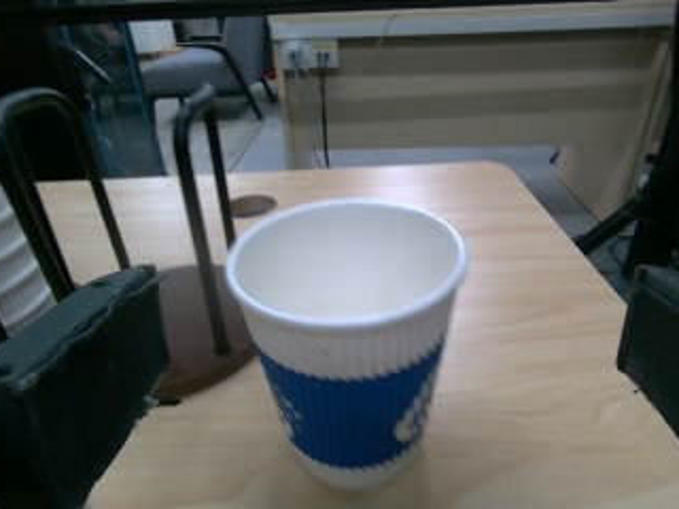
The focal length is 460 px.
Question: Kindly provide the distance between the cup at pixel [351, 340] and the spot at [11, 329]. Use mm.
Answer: 197

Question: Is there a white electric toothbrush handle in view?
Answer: No.

